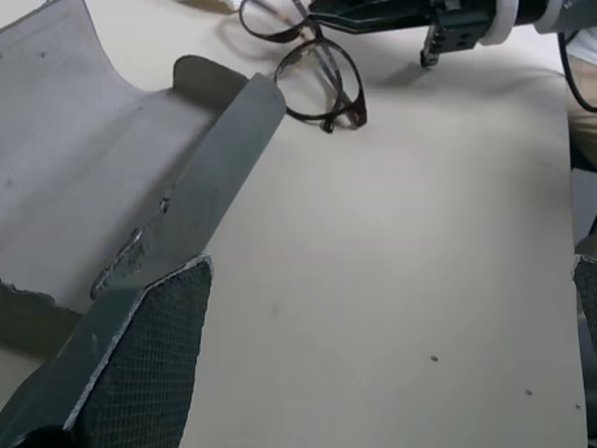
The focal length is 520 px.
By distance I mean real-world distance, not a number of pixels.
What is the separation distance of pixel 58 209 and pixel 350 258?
0.360ft

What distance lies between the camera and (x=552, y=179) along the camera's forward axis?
0.912ft

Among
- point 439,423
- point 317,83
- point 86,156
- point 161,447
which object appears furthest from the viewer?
point 317,83

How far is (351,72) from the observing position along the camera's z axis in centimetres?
31.7

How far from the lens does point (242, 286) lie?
0.626 feet

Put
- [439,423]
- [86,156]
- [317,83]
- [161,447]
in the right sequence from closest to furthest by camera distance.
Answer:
1. [161,447]
2. [439,423]
3. [86,156]
4. [317,83]

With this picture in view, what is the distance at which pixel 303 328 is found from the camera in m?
0.183

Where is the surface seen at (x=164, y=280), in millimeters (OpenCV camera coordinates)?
(-21, 9, 83)

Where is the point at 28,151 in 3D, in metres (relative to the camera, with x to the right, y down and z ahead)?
(-0.106, -0.029, 0.215)

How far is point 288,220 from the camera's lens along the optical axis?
0.218 m

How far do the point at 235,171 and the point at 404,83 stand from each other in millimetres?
156

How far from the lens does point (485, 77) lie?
1.138ft

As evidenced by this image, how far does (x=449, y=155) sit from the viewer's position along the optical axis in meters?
0.274

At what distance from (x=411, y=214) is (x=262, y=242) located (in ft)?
0.237

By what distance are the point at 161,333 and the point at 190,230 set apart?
10.0 centimetres

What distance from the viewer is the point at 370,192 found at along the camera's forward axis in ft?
0.791

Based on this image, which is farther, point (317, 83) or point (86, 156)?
point (317, 83)

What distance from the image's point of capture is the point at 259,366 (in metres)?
0.169

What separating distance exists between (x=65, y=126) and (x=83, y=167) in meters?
0.027

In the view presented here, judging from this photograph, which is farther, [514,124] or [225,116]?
[514,124]

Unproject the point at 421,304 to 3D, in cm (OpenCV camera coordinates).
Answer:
(4.8, 3.1, 20.0)

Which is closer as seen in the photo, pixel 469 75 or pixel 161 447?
pixel 161 447
